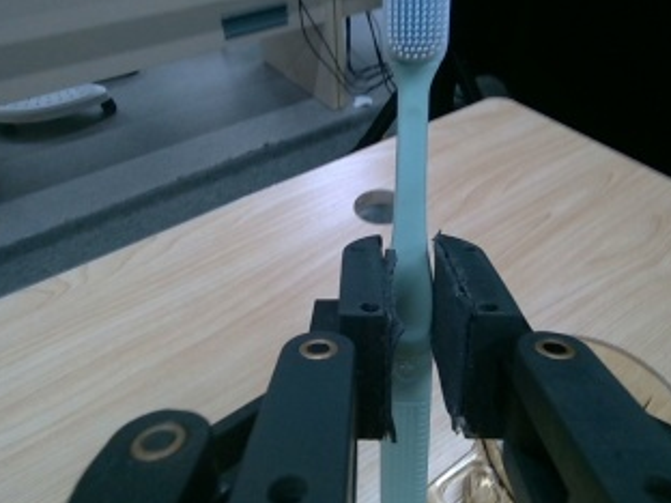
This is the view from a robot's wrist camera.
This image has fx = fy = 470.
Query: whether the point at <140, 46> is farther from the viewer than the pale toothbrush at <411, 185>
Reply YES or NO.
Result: YES
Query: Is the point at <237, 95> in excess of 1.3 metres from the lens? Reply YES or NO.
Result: YES
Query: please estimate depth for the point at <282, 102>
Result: about 1.80 metres
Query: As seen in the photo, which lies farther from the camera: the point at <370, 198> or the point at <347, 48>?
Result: the point at <347, 48>
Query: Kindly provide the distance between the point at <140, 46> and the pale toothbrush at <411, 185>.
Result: about 1.39 metres
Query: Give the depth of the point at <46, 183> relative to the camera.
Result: about 1.51 metres
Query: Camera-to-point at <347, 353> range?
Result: about 0.07 metres
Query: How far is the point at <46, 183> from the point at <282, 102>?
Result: about 0.84 metres
